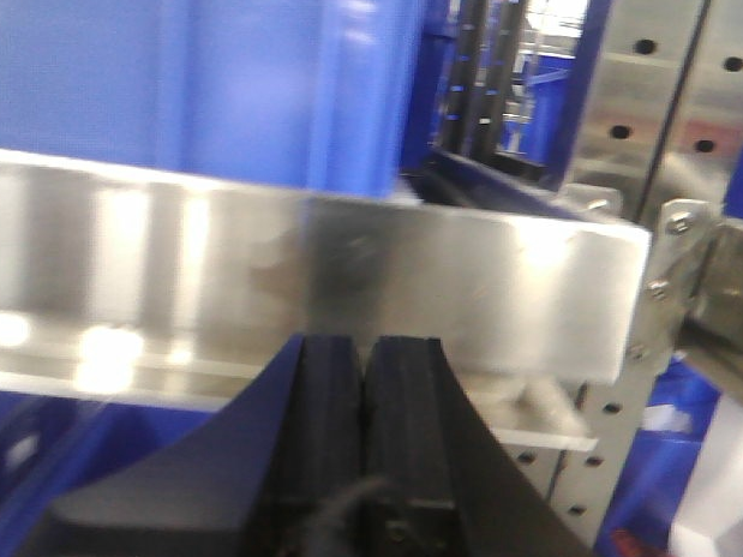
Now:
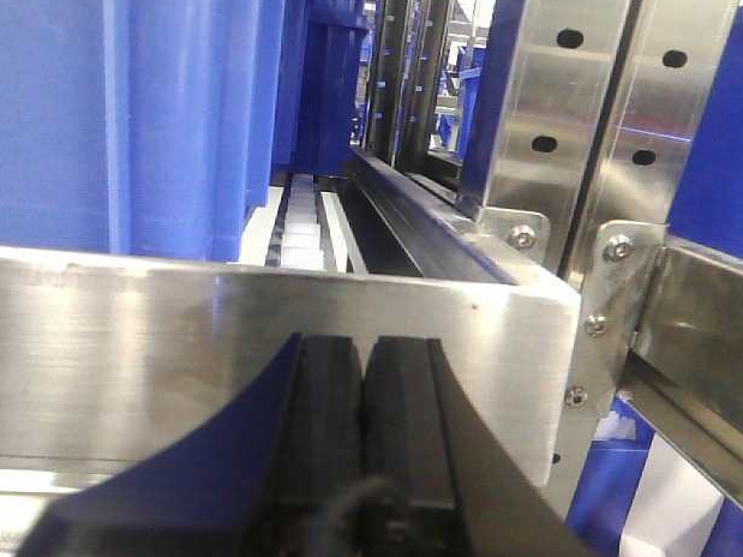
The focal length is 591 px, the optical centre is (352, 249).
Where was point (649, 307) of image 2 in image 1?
[705, 276]
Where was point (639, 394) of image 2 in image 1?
[695, 353]
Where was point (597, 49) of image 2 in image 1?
[667, 56]
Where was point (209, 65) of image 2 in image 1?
[392, 64]
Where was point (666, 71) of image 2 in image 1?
[726, 74]
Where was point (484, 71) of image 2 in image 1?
[572, 73]
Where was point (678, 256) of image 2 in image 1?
[732, 231]
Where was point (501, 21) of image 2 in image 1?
[589, 29]
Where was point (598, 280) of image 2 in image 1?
[660, 251]
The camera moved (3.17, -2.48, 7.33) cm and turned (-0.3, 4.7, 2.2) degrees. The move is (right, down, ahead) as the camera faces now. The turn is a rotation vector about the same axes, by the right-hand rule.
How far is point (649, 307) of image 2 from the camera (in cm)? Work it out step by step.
Same point in image 1: (705, 276)
Lens distortion: small
Without the rotation = (705, 276) rotated by (0.3, -4.7, -2.2) degrees = (643, 260)
Parallax in y = 260 − 307 = -47 px
Pixels from centre = 260 − 249 = 11 px
Depth = (focal length × move down − pixels from centre × move ahead) ÷ parallax = (591 × (-2.48) − 11 × 7.33) ÷ (-47) = (-1465.68 − 80.63) ÷ (-47) = -1546.31 ÷ (-47) = 32.9 cm
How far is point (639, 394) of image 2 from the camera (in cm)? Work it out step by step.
Same point in image 1: (695, 353)
Lens distortion: small
Without the rotation = (695, 353) rotated by (0.3, -4.7, -2.2) degrees = (636, 334)
Parallax in y = 334 − 394 = -60 px
Pixels from centre = 334 − 249 = 85 px
Depth = (focal length × move down − pixels from centre × move ahead) ÷ parallax = (591 × (-2.48) − 85 × 7.33) ÷ (-60) = (-1465.68 − 623.05) ÷ (-60) = -2088.73 ÷ (-60) = 34.8 cm
